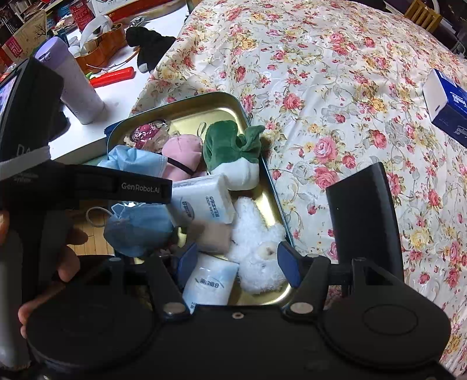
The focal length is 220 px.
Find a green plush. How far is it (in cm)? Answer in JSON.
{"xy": [231, 155], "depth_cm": 22.9}
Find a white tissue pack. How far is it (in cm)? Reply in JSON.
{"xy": [200, 198], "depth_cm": 21.5}
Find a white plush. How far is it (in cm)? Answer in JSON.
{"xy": [253, 248], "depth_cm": 21.7}
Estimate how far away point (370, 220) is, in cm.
15.4
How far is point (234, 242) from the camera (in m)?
0.237
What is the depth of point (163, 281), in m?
0.071
